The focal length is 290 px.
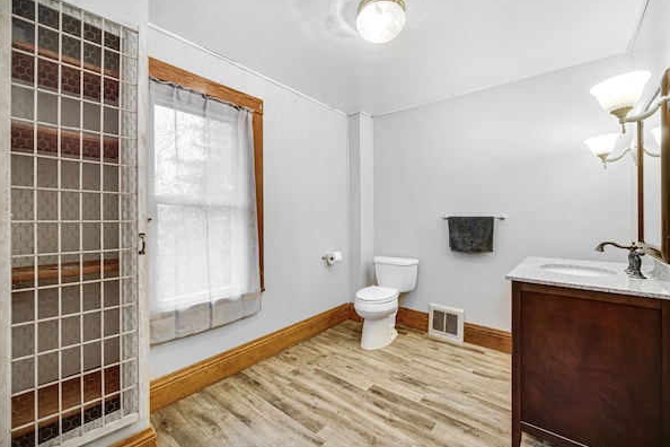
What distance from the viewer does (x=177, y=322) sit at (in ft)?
5.87

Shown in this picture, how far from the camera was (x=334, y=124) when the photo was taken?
9.73 ft

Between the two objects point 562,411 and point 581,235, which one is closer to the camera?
point 562,411

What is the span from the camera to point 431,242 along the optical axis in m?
2.80

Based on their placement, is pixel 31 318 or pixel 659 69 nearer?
pixel 31 318

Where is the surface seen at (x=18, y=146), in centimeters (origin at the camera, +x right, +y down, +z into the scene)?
(-117, -29, 108)

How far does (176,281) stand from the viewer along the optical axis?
179cm

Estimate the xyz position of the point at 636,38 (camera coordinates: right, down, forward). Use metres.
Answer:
(1.86, -1.14, 1.74)

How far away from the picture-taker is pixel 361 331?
112 inches

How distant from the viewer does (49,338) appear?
1188mm

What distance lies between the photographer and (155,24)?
168 cm

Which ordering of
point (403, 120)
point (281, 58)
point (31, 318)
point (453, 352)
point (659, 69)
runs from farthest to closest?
point (403, 120) > point (453, 352) > point (281, 58) > point (659, 69) > point (31, 318)

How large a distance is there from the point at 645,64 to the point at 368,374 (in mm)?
2530

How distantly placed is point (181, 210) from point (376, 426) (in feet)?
5.48

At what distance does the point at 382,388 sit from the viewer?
191 cm

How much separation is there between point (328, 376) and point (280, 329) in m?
0.59

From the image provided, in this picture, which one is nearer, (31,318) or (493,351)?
(31,318)

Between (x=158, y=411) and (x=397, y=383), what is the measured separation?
1469 millimetres

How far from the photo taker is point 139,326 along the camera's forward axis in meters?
1.29

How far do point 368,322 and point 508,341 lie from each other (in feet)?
3.75

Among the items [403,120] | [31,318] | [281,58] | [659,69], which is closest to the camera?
[31,318]

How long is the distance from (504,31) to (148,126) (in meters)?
2.19

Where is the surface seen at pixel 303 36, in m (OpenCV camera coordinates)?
(-0.19, -1.16, 1.78)
